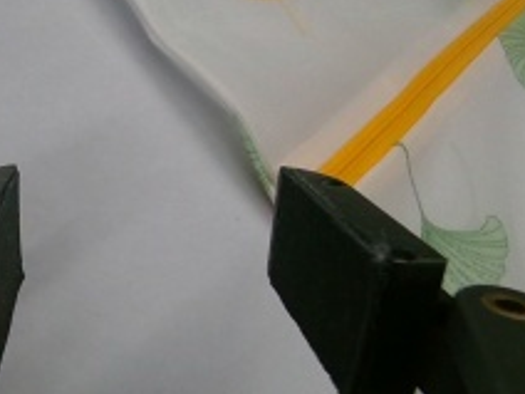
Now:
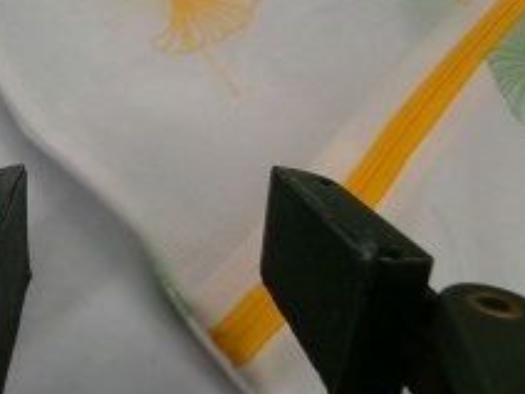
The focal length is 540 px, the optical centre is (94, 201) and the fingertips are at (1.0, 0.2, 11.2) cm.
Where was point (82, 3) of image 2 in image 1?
out of view
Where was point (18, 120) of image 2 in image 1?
[146, 28]
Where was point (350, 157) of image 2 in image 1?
[389, 91]
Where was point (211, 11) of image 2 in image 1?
out of view
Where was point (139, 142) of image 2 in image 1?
[233, 59]
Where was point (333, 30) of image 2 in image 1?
out of view
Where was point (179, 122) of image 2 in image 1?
[262, 49]
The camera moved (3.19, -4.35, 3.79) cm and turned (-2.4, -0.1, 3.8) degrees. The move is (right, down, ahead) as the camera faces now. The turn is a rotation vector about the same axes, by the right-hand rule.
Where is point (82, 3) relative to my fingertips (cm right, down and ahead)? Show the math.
Same point in image 1: out of view, so can't triangulate
Estimated depth ≈ 15.7 cm
Right of the camera = (x - centre x) * depth / focal length = (82 - 94) * 15.7 / 540 = -0.3 cm
Down from the camera = (y - centre y) * depth / focal length = (3 - 201) * 15.7 / 540 = -5.8 cm
Offset = (right, down, depth) - fingertips = (-0.3, -5.8, 15.7) - (1.0, 0.2, 11.2) = (-1.3, -6.0, 4.5) cm
Between the fingers? no
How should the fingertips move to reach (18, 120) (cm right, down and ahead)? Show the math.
Same point in image 1: (146, 28)
Lens distortion: small
With the camera's turn undone = (146, 28) rotated by (2.4, 0.1, -3.8) degrees = (135, 0)
Disparity in y = 0 - 120 = -120 px
Pixels from centre = 0 - 201 = -201 px
Depth = (focal length * move down - pixels from centre * move ahead) / disparity = (540 * (-4.35) - (-201) * 3.79) / (-120) = (-2349 - (-761.79)) / (-120) = -1587.21 / (-120) = 13.2 cm
Right of the camera = (x - centre x) * depth / focal length = (18 - 94) * 13.2 / 540 = -1.9 cm
Down from the camera = (y - centre y) * depth / focal length = (120 - 201) * 13.2 / 540 = -2.0 cm
Offset = (right, down, depth) - fingertips = (-1.9, -2.0, 13.2) - (1.0, 0.2, 11.2) = (-2.9, -2.2, 2.0) cm
Between the fingers? no
